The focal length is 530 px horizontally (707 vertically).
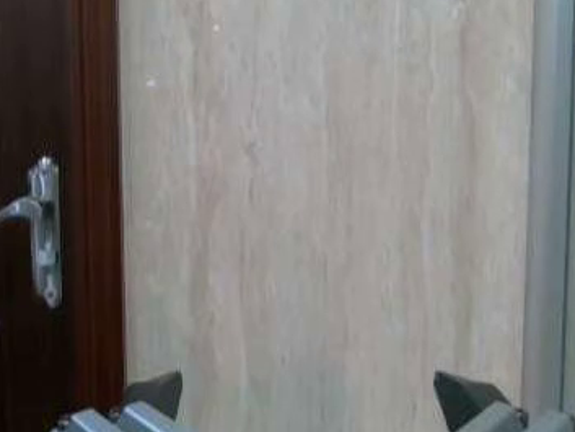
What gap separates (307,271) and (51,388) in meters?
0.38

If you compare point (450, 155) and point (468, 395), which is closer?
point (468, 395)

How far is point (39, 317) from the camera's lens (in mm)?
718

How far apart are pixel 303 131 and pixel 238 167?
8.6 cm

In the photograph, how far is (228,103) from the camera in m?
0.63

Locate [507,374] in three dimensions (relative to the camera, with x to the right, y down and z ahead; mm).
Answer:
(292, 157, 697)

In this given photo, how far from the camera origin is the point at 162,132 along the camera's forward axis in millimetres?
627

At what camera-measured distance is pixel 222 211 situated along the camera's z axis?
0.64 meters

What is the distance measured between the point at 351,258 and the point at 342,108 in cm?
14.0

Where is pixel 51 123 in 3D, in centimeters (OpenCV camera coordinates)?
(-31.7, -9.4, 70.2)

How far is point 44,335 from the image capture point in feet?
2.36

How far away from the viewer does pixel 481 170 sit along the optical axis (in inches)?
26.58

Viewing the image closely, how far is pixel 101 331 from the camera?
0.61m

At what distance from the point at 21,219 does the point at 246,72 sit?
0.34 meters

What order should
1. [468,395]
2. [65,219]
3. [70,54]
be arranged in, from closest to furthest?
[468,395] → [70,54] → [65,219]

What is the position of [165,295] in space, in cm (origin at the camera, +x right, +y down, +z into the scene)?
(-14.8, 7.3, 63.9)

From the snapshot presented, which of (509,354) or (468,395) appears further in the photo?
(509,354)

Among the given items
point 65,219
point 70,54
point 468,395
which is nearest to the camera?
point 468,395

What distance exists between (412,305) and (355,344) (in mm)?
83

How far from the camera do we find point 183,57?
2.049 ft

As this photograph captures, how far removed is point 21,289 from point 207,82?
1.120 ft

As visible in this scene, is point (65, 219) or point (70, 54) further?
point (65, 219)

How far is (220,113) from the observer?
633 mm
